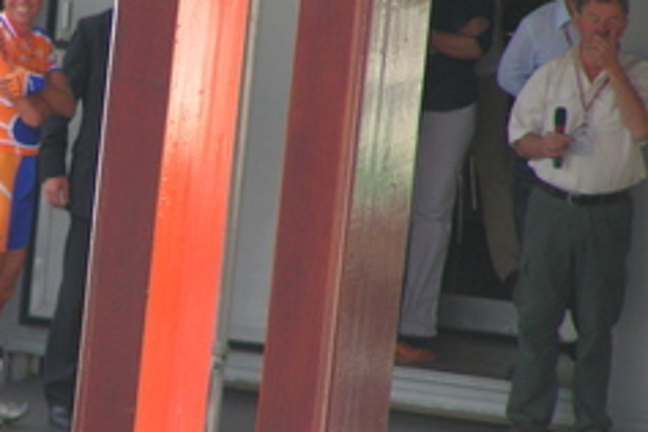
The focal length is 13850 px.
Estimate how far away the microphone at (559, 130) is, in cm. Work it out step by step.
Edges: (560, 106), (559, 167)
Actual size across the view ≈ 22.8 cm
Apparent size = √((560 - 559)² + (167 - 106)²) = 61 px
Distance = focal length × actual size / apparent size = 13850 × 22.8 / 61 = 5176.7 cm
